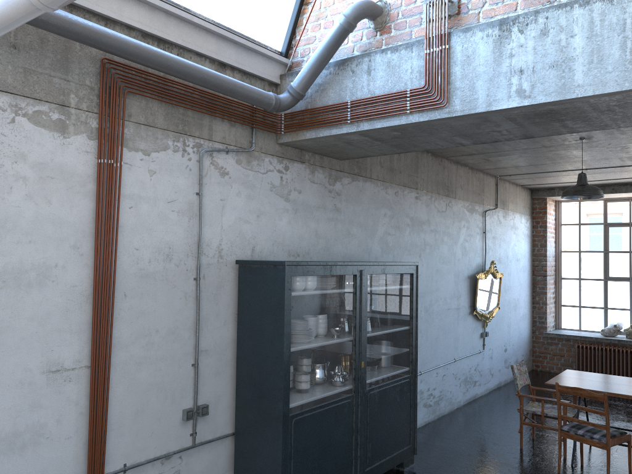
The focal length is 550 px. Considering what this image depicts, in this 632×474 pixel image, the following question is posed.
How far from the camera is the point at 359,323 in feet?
17.5

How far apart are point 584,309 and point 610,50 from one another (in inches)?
380

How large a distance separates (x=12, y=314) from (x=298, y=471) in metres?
2.59

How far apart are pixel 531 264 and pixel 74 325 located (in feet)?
33.7

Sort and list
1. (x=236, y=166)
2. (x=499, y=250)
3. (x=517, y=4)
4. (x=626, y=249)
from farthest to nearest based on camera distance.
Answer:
(x=626, y=249), (x=499, y=250), (x=236, y=166), (x=517, y=4)

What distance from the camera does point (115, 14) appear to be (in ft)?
12.7

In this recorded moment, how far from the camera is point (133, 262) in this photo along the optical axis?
4024 millimetres

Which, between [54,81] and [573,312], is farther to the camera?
[573,312]

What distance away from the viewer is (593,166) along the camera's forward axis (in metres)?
8.93

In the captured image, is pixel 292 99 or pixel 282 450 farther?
pixel 292 99

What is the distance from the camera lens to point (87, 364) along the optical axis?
3.73 meters

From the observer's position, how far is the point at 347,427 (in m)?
5.17

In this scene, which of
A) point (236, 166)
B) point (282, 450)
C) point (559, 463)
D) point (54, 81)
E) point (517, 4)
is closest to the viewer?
point (54, 81)

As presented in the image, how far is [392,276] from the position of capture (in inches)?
233

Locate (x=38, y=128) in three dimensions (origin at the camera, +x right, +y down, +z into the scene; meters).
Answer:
(-1.77, -0.69, 3.49)

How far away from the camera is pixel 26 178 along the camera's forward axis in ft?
11.2

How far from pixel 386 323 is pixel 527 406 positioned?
2.69m

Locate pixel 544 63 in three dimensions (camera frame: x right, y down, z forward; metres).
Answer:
(1.58, -1.20, 3.79)

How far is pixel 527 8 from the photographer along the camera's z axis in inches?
157

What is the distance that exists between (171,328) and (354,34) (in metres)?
2.99

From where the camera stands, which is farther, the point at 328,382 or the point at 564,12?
the point at 328,382

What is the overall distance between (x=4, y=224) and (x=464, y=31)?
347 cm

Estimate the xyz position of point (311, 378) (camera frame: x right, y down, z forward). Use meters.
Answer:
(-0.04, 1.24, 4.78)
